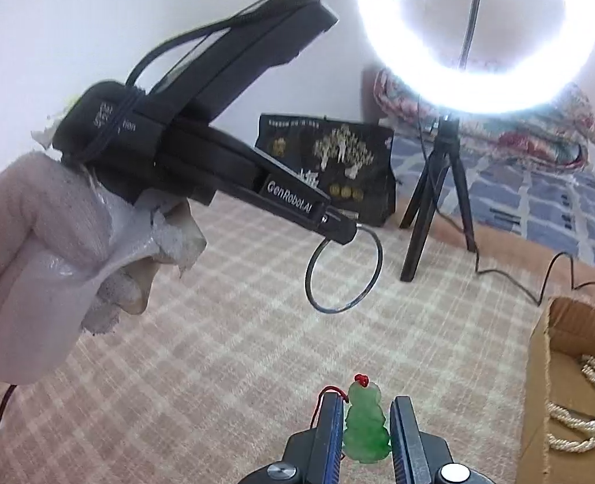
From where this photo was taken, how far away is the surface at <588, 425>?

approximately 19 cm

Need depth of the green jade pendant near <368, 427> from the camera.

approximately 10 cm

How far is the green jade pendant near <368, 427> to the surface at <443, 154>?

approximately 37 cm

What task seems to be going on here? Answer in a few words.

Handling or sorting jewellery

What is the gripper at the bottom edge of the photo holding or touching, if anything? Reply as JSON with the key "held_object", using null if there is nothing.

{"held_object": "green gourd-shaped pendant with red cord"}

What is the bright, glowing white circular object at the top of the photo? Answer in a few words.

A ring light

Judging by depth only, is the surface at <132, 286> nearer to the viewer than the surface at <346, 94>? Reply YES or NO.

YES

